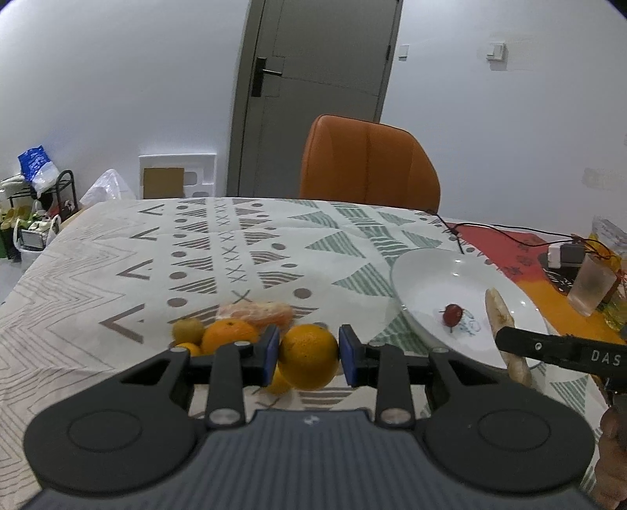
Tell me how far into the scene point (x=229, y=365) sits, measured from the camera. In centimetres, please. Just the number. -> 8.3
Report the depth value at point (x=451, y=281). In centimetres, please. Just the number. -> 34.0
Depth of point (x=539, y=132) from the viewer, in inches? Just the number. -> 26.7
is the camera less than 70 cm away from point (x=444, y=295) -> Yes
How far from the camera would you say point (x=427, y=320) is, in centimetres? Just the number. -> 28.2
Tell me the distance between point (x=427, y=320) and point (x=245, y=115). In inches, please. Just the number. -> 59.2
